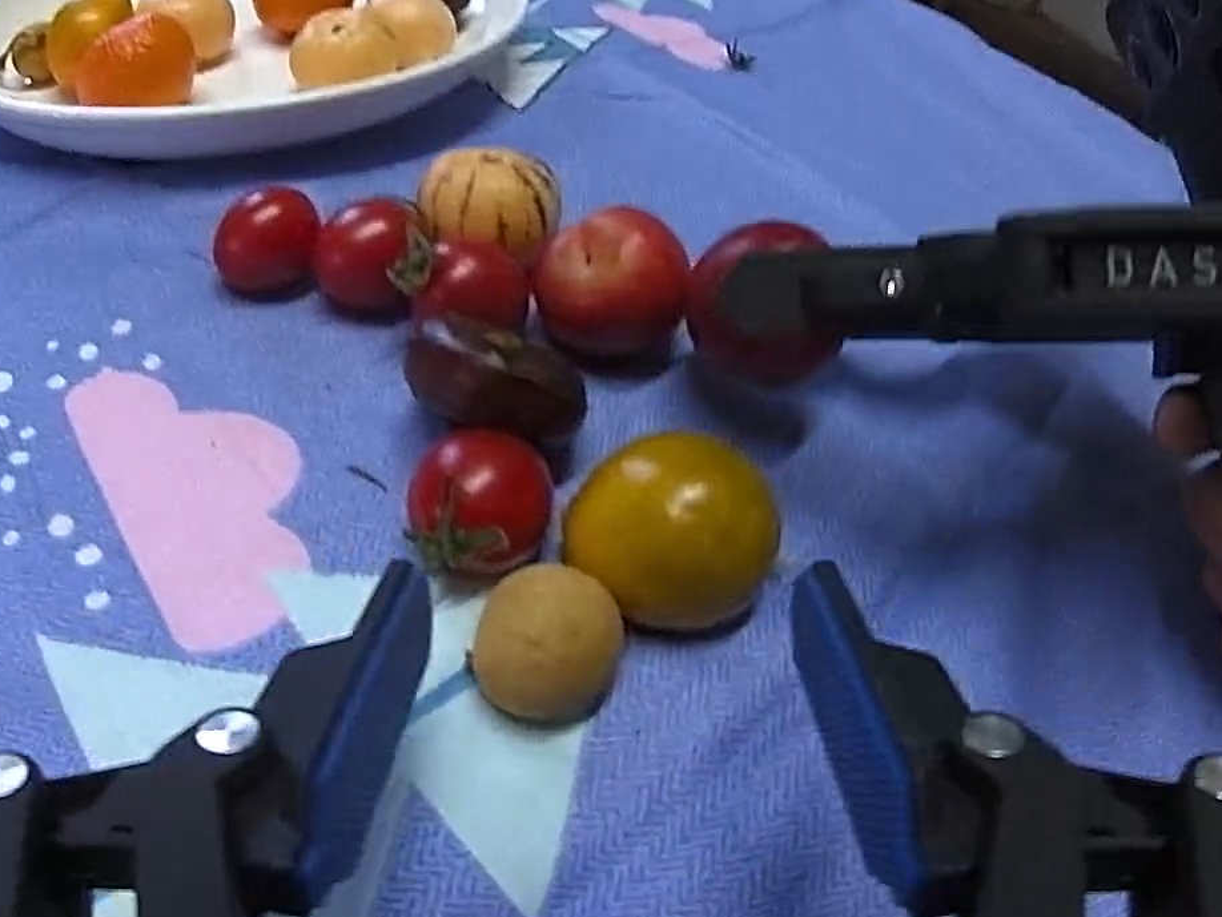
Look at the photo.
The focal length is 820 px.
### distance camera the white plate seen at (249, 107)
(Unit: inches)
Approximately 8.6 in.

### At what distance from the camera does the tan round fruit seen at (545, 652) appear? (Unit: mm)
Around 133 mm.

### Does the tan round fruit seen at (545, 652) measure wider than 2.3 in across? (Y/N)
N

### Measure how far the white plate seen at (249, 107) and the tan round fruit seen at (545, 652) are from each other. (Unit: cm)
I get 18.1 cm.

